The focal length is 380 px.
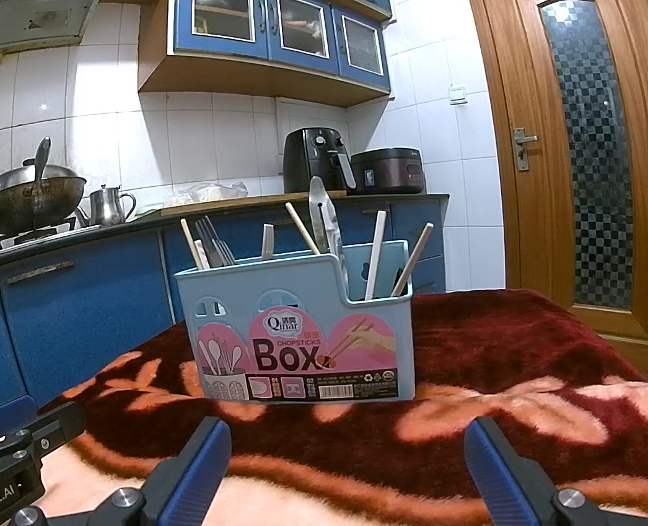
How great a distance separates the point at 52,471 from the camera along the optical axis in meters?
0.196

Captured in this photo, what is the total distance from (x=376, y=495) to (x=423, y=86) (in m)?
1.774

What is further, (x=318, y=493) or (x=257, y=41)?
(x=257, y=41)

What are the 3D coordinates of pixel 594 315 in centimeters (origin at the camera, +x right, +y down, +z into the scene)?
(106.4, 16.7, 121.6)

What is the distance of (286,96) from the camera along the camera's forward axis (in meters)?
1.635

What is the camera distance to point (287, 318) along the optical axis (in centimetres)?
27.6

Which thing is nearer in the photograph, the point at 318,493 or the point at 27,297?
the point at 318,493

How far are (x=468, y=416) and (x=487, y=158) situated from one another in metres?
1.476

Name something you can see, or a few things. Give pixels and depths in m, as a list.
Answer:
- wooden door [587,139]: 1.149 m
- light-blue utensil box [303,331]: 0.275 m
- spoon [323,220]: 0.327 m
- air fryer [317,161]: 1.378 m

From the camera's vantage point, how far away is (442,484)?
16.3 cm

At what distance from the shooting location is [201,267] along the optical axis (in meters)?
0.344

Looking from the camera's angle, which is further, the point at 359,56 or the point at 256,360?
the point at 359,56

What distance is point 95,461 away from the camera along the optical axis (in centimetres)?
21.2

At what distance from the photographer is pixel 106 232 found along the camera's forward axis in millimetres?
688

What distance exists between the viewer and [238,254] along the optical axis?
0.937m

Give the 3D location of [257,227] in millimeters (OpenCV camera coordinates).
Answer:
(-172, -94, 976)

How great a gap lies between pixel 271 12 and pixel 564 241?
4.684 ft

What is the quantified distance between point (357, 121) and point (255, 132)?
23.52 inches
